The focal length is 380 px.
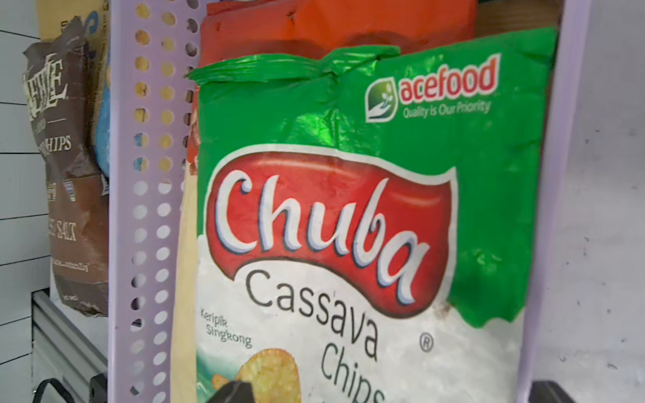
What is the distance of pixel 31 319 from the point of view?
0.65 metres

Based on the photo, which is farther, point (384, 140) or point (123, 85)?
point (123, 85)

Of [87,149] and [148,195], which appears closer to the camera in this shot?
[148,195]

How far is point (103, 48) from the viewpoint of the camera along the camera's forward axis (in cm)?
41.7

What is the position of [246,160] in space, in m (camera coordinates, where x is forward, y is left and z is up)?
(0.192, 0.034, 0.019)

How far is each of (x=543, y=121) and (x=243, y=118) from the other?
13.7 cm

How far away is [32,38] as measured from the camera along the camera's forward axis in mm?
551

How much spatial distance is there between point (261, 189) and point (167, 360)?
0.17 m

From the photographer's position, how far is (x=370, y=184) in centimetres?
14.9

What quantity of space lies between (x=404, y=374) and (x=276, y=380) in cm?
7.3

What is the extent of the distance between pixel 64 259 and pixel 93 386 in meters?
0.15

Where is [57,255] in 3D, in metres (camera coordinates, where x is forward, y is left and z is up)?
(0.481, 0.284, -0.054)

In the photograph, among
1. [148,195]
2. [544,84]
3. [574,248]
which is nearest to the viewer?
[544,84]

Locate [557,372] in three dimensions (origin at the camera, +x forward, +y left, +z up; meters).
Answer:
(0.168, -0.114, -0.077)

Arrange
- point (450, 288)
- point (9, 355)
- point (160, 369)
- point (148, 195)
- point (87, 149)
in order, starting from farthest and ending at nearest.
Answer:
1. point (9, 355)
2. point (87, 149)
3. point (160, 369)
4. point (148, 195)
5. point (450, 288)

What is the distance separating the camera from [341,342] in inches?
6.54

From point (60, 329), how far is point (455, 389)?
1.984ft

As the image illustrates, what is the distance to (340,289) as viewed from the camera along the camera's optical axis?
16.5cm

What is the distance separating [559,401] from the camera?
0.08 m

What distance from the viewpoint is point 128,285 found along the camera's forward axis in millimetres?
277

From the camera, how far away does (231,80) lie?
199 millimetres

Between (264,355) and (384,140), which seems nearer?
(384,140)

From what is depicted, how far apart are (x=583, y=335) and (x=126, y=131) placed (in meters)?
0.28
